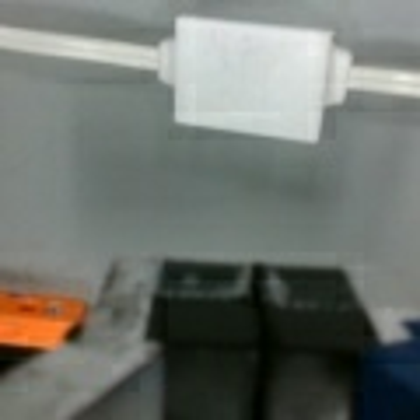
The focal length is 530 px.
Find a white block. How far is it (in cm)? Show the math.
Location: (243, 78)
Endpoints: (178, 70), (327, 88)
Size in pixels = sqrt((327 - 178)^2 + (88 - 70)^2) = 150 px
True size: about 4.2 cm
Depth = focal length * true size / size in pixels = 530 * 4.2 / 150 = 14.8 cm
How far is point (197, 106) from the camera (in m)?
0.152
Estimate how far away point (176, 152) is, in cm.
18.8
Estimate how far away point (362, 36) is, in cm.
16.6
